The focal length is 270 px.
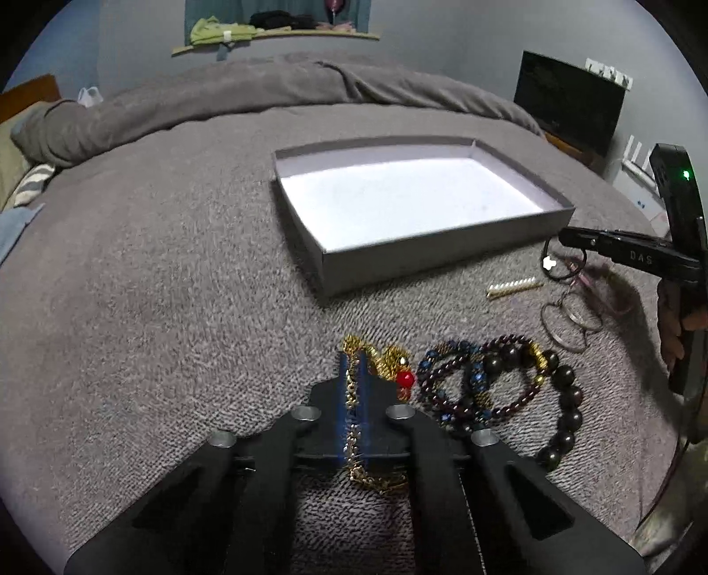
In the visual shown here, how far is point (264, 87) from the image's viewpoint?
503 mm

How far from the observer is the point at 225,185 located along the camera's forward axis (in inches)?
10.43

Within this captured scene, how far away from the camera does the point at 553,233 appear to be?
232 mm

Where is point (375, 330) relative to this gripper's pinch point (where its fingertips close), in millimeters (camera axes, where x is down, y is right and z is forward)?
(-13, 12, 22)

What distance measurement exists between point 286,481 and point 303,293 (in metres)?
0.129

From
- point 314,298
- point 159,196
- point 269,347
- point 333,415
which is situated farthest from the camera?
point 159,196

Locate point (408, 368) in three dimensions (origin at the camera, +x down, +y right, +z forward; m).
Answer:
(0.039, 0.028, 0.136)

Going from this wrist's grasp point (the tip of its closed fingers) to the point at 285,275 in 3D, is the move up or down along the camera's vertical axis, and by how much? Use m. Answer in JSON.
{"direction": "up", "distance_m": 0.046}

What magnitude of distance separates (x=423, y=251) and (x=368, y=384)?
0.094 metres

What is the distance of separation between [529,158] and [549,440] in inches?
21.46

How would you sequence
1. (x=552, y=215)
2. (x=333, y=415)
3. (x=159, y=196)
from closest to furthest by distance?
(x=333, y=415)
(x=552, y=215)
(x=159, y=196)

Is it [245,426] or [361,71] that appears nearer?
[245,426]

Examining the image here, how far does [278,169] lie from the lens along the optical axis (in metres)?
0.265

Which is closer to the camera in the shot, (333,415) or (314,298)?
(333,415)

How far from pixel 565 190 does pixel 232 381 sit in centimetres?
52.6

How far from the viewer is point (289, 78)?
0.515 metres

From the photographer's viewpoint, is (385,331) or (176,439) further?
(385,331)

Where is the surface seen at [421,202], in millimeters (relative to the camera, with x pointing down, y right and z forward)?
(-87, 65, 251)

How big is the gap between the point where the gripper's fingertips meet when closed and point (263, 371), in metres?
0.048

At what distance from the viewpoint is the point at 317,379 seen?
132mm

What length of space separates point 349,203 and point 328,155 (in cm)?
8.3

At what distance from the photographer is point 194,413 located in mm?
110

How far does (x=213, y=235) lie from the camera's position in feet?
0.673

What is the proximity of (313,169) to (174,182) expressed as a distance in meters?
0.185

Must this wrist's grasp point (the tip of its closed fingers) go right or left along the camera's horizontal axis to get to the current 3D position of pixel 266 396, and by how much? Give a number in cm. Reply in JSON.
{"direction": "left", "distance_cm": 4.3}

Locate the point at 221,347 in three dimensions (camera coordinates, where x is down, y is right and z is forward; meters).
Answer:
(0.032, -0.076, 0.140)

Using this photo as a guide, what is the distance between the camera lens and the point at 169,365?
128mm
